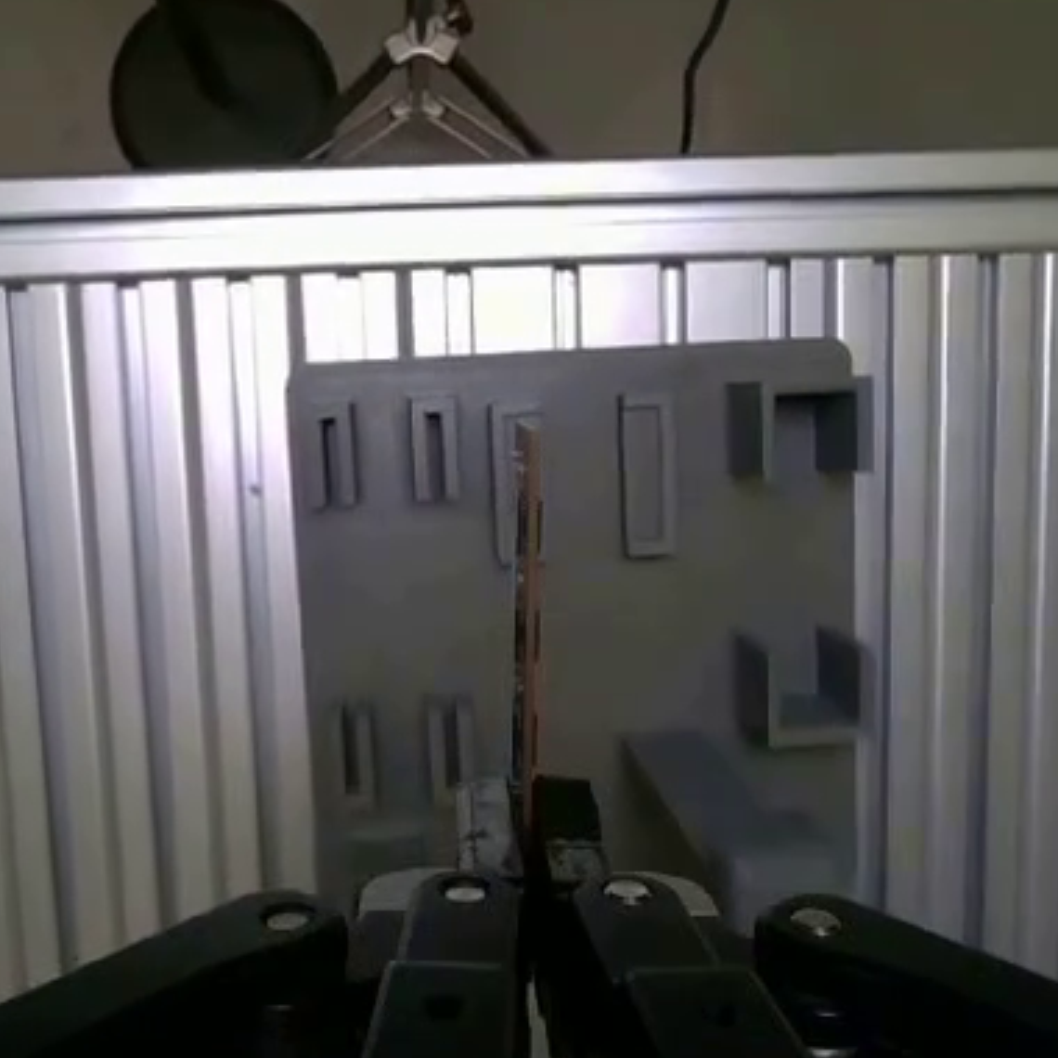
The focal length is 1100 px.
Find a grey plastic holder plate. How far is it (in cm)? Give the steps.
Pixel: (703, 460)
Endpoints: (305, 651), (850, 623)
Apparent span = sqrt((850 - 305)^2 + (651 - 623)^2) = 546 px
Physical span ≈ 20.4 cm
Distance = focal length * physical span / apparent span = 1100 * 20.4 / 546 = 41.1 cm
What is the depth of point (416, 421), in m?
0.379
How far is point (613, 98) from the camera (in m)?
1.153
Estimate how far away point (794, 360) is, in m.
0.400
